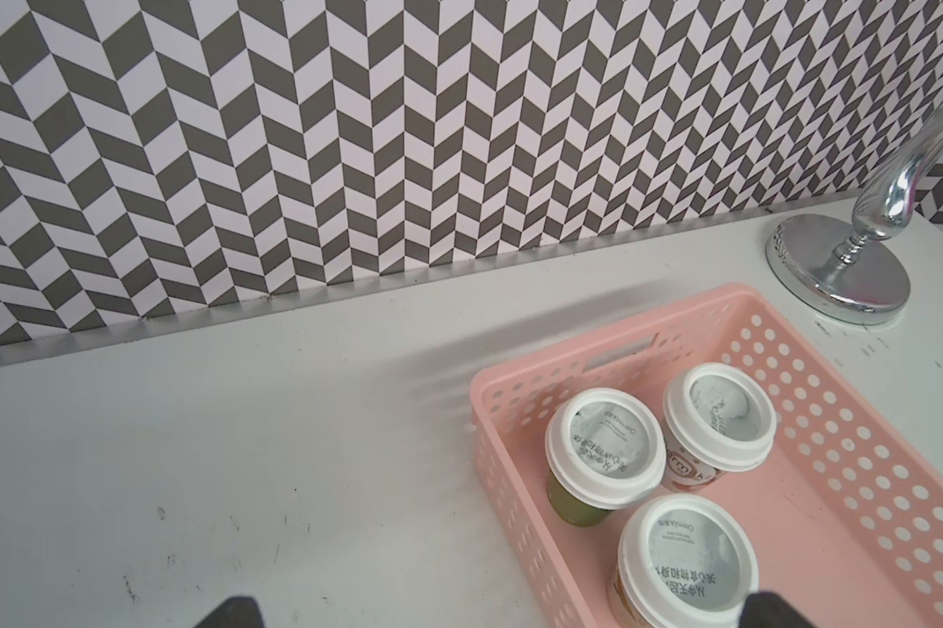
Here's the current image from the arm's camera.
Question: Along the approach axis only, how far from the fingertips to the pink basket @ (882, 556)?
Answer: about 7.1 inches

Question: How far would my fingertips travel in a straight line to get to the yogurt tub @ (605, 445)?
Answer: about 9.1 inches

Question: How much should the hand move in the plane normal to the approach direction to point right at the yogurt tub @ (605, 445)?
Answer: right by 3.2 inches and down by 4.6 inches

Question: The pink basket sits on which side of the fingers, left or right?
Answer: right

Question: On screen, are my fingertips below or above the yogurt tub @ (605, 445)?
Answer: below

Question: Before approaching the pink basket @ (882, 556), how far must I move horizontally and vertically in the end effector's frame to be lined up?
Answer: right by 11.3 inches and down by 8.2 inches

